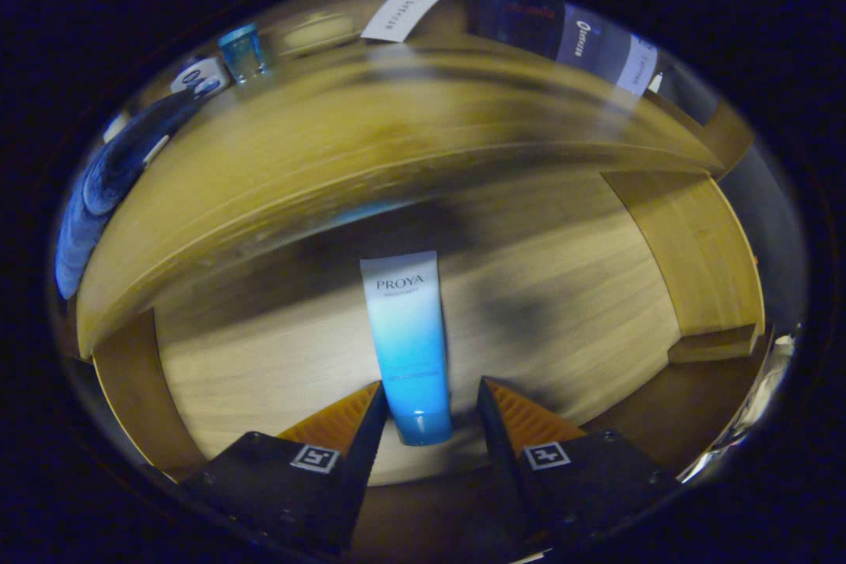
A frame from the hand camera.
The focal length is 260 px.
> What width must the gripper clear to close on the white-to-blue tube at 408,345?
4.2 centimetres
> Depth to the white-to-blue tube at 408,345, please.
14.1 centimetres
